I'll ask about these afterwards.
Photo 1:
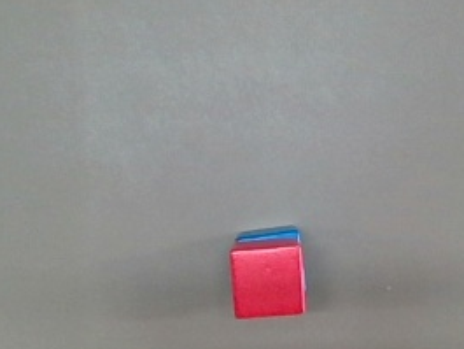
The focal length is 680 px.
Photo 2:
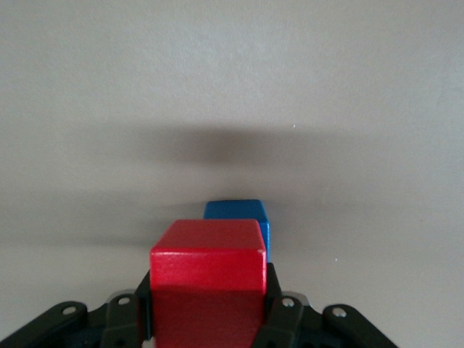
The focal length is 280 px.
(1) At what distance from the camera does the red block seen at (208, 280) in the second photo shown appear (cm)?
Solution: 12.4
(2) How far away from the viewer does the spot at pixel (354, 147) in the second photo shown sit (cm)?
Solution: 23.8
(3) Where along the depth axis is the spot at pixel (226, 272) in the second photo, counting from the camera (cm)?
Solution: 12.4
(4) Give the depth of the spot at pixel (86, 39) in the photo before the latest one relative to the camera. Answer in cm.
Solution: 56.6
